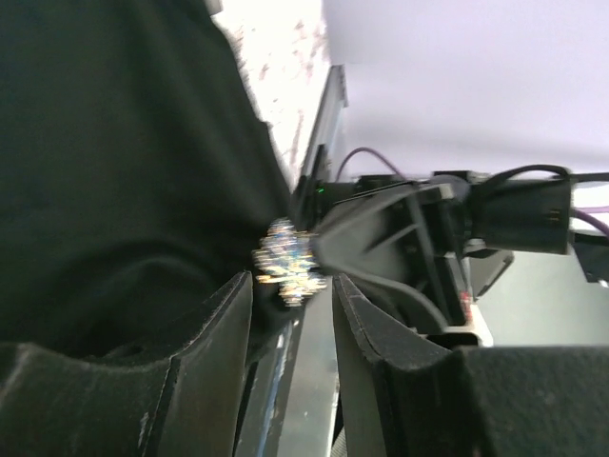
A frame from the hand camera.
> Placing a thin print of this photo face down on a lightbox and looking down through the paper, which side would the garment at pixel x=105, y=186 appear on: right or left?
Right
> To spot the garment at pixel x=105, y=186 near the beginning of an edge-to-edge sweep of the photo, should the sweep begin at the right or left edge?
Left
